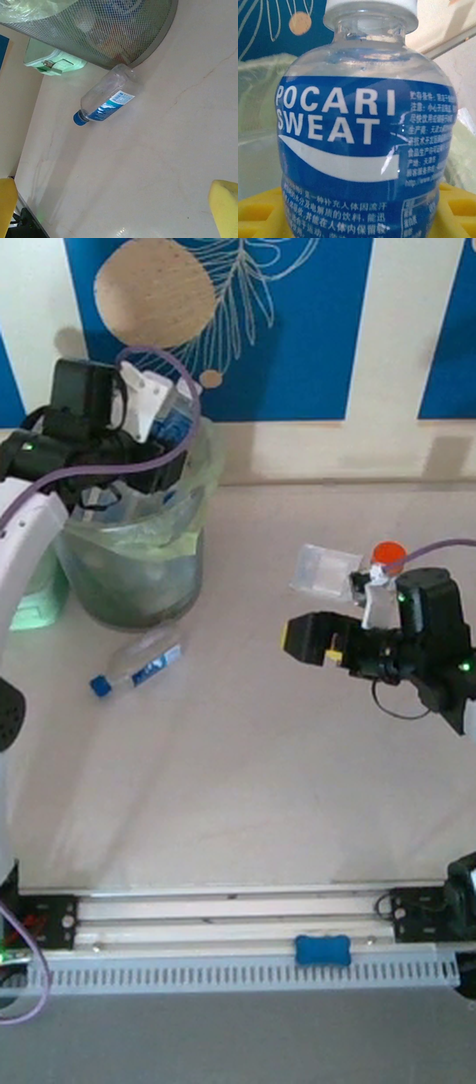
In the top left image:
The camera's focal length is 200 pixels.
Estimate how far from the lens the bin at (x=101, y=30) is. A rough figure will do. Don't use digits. twenty-nine centimetres
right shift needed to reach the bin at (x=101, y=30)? no
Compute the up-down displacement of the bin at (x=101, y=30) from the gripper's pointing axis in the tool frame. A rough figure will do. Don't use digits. six centimetres up
